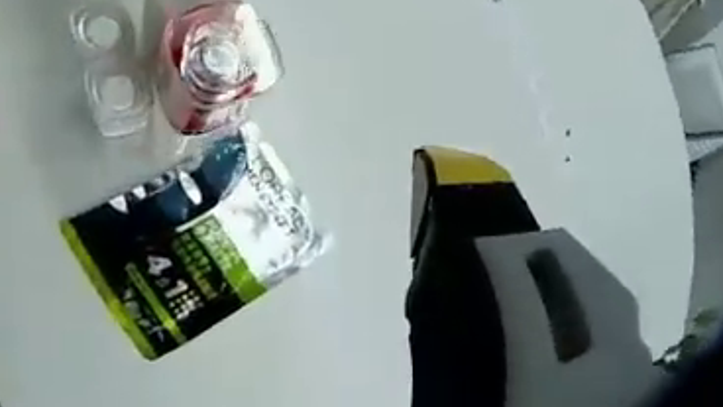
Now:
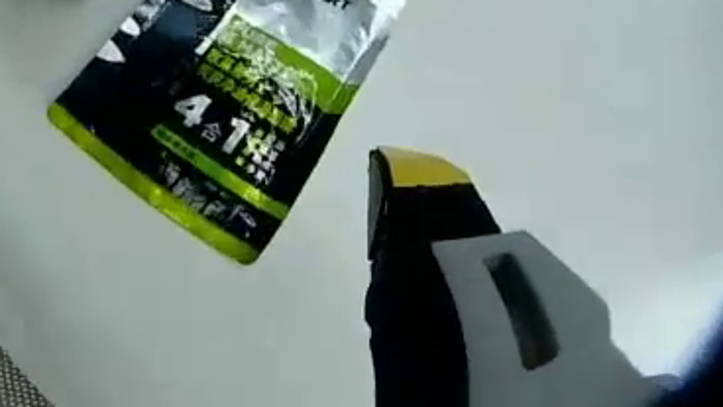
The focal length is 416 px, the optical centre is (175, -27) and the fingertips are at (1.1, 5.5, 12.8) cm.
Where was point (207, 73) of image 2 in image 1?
[176, 246]
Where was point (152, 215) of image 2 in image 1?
[105, 312]
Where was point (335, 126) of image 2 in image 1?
[240, 308]
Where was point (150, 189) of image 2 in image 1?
[111, 298]
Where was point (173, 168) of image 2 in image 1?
[130, 291]
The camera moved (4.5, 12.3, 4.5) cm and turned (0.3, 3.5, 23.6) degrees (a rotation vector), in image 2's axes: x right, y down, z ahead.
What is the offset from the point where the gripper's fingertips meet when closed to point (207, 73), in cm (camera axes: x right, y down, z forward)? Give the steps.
Match in image 1: (176, 246)
Lens distortion: too large to triangulate
Estimated depth ≈ 19.0 cm
Right of the camera = (x - centre x) * depth / focal length = (207 - 175) * 19.0 / 416 = 1.5 cm
Down from the camera = (y - centre y) * depth / focal length = (73 - (-27)) * 19.0 / 416 = 4.6 cm
Offset = (right, down, depth) - fingertips = (1.5, 4.6, 19.0) - (1.1, 5.5, 12.8) = (0.4, -0.9, 6.2) cm
If I closed now, would that point be between the fingertips? no
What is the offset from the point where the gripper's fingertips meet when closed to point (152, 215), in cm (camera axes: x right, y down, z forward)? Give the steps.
Match in image 1: (105, 312)
Lens distortion: too large to triangulate
Estimated depth ≈ 15.7 cm
Right of the camera ≈ -1.0 cm
Down from the camera ≈ 10.4 cm
Offset = (right, down, depth) - fingertips = (-1.0, 10.4, 15.7) - (1.1, 5.5, 12.8) = (-2.1, 4.9, 2.9) cm
If I closed now, would that point be between the fingertips? no
